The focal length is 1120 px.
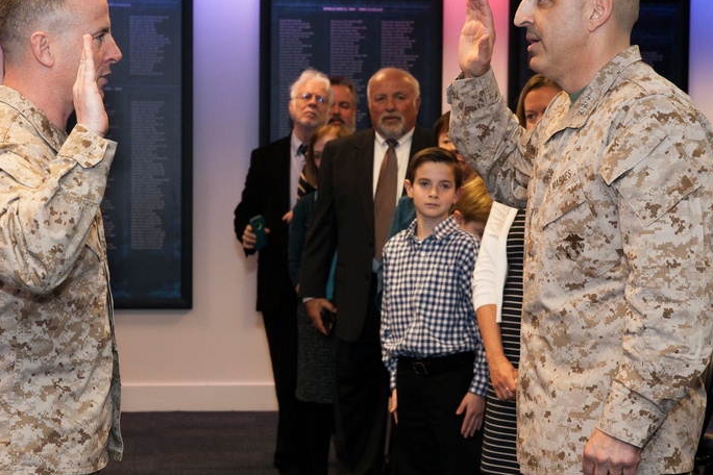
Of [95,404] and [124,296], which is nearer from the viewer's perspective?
[95,404]

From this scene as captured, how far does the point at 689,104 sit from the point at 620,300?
0.36m

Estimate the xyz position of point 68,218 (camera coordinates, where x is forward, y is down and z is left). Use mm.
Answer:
(1772, -30, 453)

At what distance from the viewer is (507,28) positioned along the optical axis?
23.6 ft

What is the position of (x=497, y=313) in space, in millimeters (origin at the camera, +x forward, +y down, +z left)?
(3334, 226, -423)

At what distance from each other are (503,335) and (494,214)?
0.38 meters

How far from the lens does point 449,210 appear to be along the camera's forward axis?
3.79 m

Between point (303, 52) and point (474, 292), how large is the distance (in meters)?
3.99

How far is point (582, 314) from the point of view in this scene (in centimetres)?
194

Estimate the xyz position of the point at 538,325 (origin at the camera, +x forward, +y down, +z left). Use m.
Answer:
(2.03, 0.16, -0.33)

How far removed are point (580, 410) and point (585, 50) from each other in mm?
651

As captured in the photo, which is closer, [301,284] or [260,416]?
[301,284]

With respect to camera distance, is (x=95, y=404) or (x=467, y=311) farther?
(x=467, y=311)

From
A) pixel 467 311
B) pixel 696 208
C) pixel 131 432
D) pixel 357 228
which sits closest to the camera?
pixel 696 208

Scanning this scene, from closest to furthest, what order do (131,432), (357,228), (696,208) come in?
(696,208), (357,228), (131,432)

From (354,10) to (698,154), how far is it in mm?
5424

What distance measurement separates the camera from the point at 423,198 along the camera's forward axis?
3.69m

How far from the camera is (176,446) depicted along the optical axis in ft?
20.4

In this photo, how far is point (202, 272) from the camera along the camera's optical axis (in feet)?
23.6

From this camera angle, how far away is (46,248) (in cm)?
175

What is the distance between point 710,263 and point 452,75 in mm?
5442

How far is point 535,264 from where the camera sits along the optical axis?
2.04m

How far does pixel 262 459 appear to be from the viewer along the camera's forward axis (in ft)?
19.5
